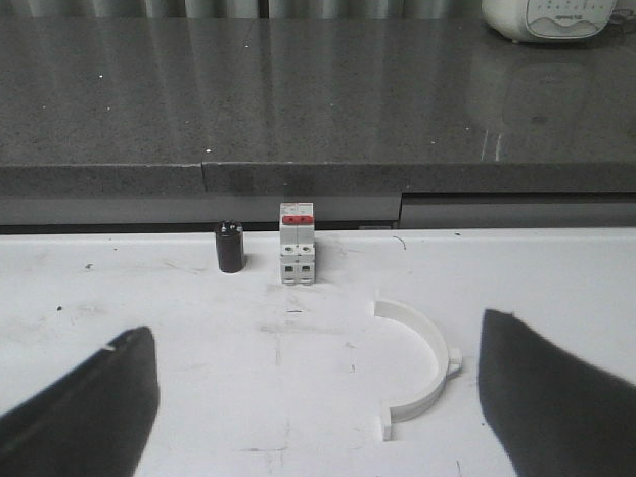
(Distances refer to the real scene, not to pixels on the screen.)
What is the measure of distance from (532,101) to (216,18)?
659mm

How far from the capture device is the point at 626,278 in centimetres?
55.1

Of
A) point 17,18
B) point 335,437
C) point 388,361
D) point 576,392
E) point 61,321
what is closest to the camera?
point 576,392

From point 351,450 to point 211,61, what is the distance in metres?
0.65

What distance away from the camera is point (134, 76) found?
2.485ft

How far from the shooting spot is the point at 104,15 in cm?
105.0

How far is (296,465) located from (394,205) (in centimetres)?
32.6

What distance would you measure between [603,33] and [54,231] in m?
1.02

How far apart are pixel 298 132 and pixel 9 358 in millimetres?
377

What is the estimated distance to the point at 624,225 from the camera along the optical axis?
632 mm

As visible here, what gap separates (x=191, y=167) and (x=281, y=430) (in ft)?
0.95

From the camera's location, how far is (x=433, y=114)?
658mm

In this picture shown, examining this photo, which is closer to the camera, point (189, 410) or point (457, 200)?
point (189, 410)

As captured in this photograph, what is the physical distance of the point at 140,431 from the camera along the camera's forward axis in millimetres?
107

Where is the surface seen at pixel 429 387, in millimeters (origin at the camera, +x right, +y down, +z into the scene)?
(90, 120, 414)

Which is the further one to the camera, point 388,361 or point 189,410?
point 388,361

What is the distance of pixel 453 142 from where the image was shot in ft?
1.94

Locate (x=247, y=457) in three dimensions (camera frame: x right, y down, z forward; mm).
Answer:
(-52, 163, 384)

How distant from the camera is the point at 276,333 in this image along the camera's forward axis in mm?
482

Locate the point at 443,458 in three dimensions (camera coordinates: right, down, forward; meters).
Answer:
(0.094, 0.164, 0.387)

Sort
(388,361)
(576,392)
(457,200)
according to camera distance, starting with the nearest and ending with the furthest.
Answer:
(576,392), (388,361), (457,200)

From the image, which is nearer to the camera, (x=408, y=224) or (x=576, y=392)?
(x=576, y=392)

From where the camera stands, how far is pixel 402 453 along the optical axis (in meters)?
0.39
